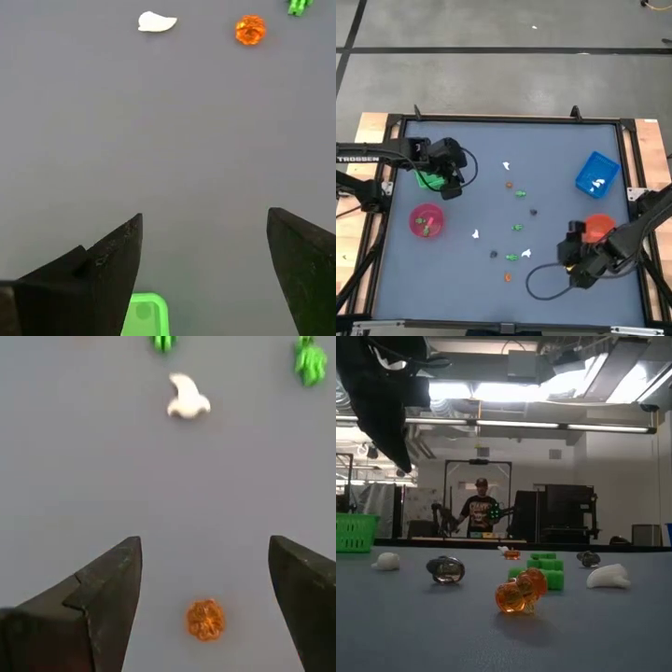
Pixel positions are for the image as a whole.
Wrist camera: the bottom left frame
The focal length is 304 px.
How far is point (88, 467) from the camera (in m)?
0.184
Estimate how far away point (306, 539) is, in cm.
19.4
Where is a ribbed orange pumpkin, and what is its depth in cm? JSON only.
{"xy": [205, 618], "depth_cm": 17.0}
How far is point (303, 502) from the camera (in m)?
0.198
